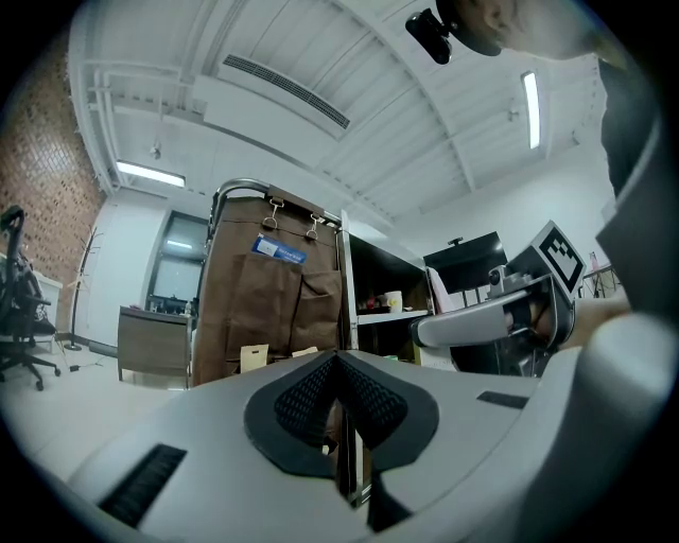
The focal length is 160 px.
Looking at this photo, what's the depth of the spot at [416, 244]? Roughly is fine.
3.1 m
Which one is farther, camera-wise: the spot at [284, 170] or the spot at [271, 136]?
The spot at [284, 170]
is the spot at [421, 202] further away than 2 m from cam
Yep
